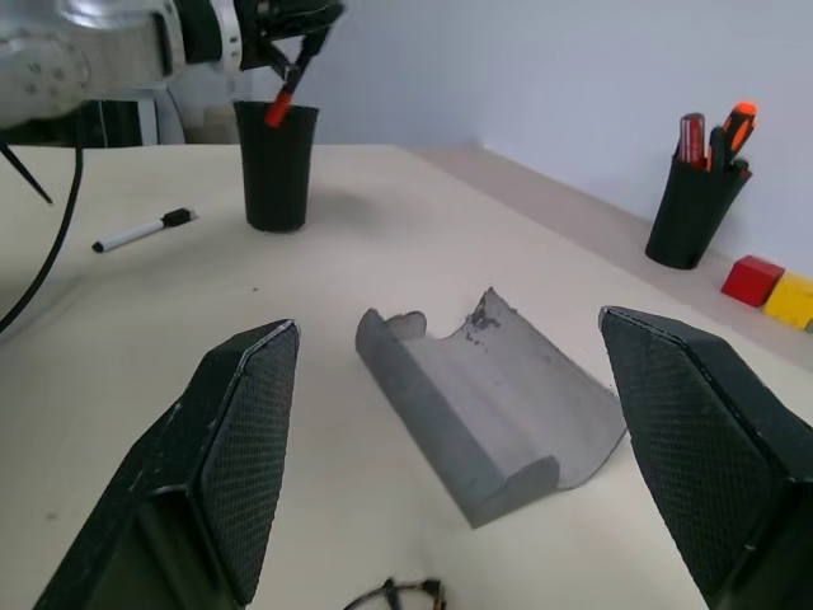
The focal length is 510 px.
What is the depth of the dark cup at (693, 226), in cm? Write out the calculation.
Real span ≈ 11.5 cm
Edge pixels: (680, 269), (710, 171)
Span in pixels = √((710 - 680)² + (269 - 171)²) = 102 px
Distance from the camera = focal length · real span / span in pixels = 510 · 11.5 / 102 = 57.5 cm
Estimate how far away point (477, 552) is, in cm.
23.3
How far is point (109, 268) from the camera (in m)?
0.401
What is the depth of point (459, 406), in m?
0.319
